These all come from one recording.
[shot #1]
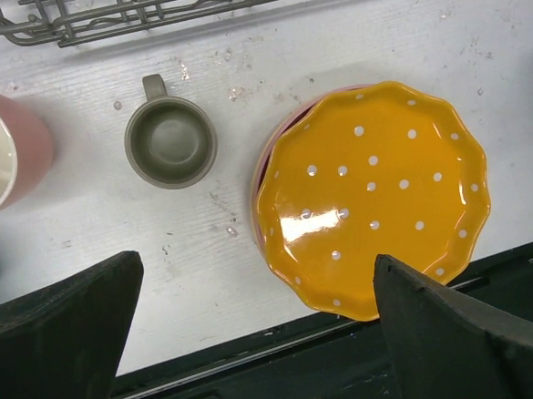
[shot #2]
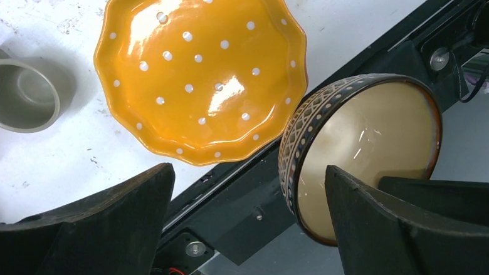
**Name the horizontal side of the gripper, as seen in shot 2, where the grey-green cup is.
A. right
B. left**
B.

